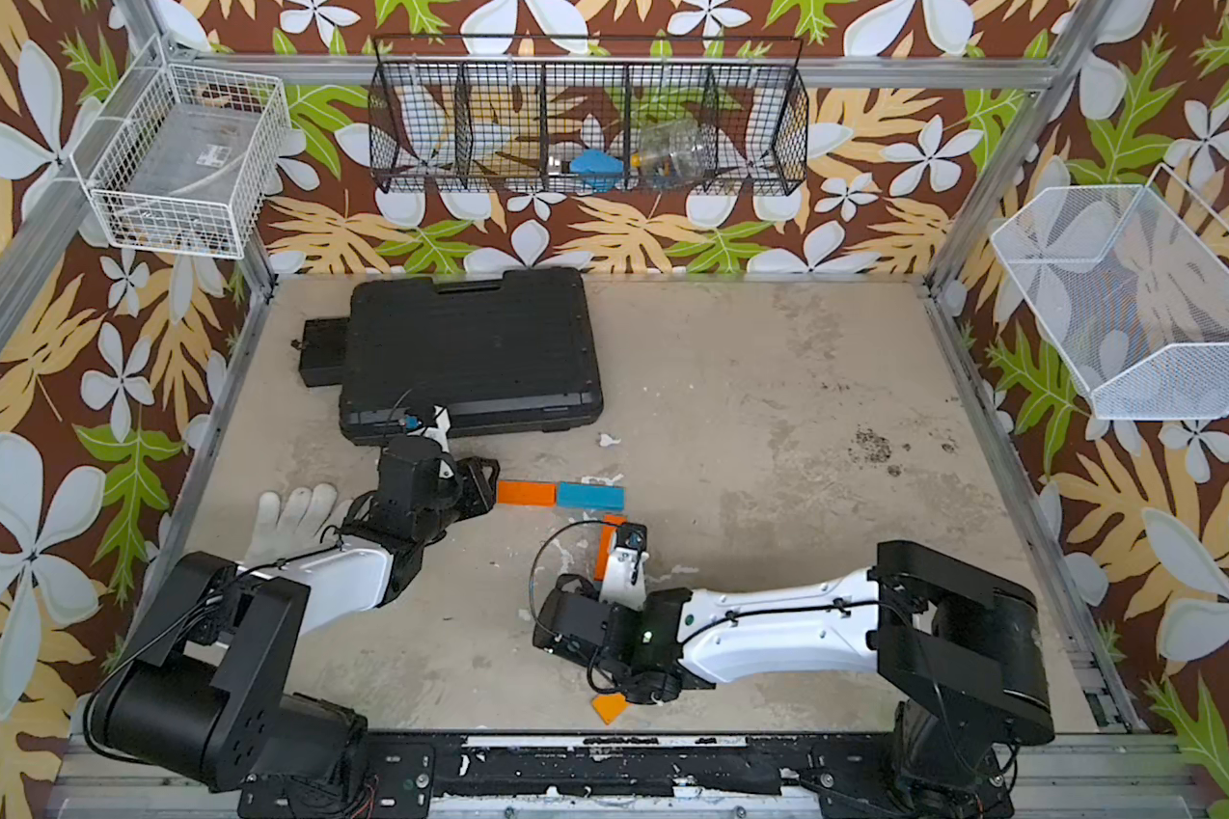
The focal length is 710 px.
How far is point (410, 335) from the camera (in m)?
1.059
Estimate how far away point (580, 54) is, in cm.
95.2
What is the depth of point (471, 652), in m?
0.845
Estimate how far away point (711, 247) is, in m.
1.230
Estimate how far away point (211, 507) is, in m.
0.962
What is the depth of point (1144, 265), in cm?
82.6
